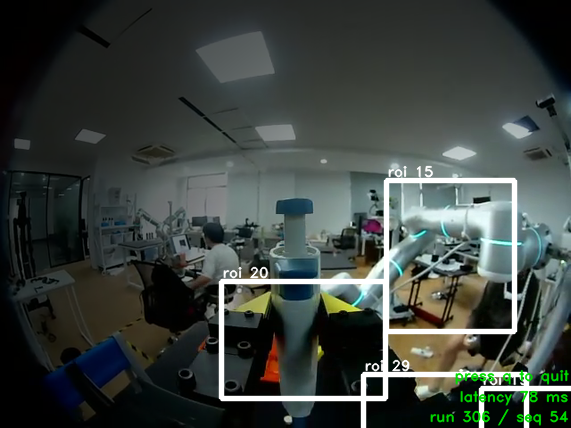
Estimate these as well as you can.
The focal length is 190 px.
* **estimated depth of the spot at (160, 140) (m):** 2.62
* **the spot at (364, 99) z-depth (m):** 1.80
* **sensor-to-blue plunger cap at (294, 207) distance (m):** 0.08
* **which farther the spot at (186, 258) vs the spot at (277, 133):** spot at (277, 133)
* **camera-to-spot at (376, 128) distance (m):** 2.55
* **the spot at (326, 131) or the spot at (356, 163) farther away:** spot at (356, 163)
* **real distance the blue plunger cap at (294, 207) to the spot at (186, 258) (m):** 2.22
